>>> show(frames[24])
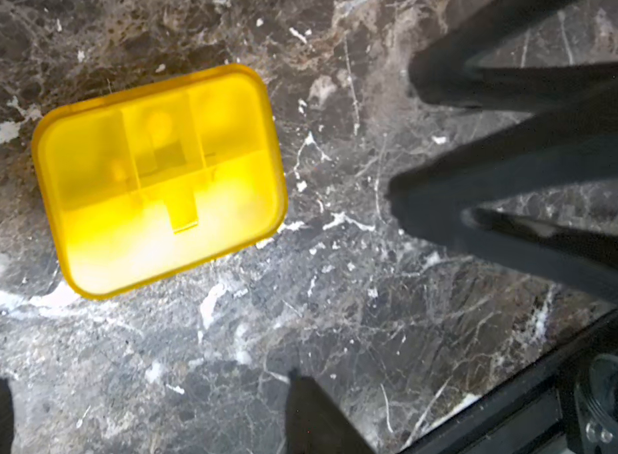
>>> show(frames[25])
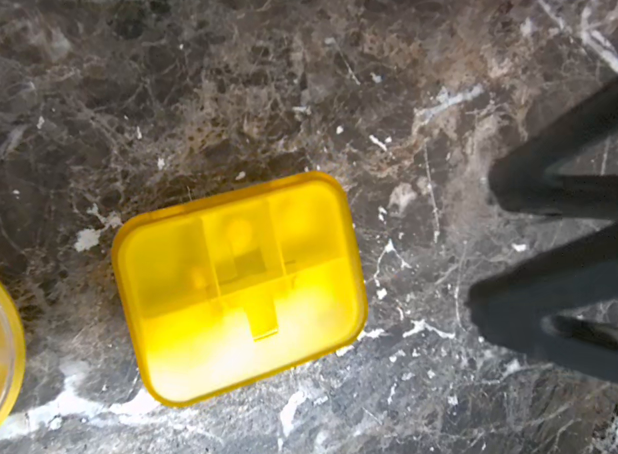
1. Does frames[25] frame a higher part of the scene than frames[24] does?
yes
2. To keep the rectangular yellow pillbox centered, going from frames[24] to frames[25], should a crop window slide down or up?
down
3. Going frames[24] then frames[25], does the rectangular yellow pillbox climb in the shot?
no
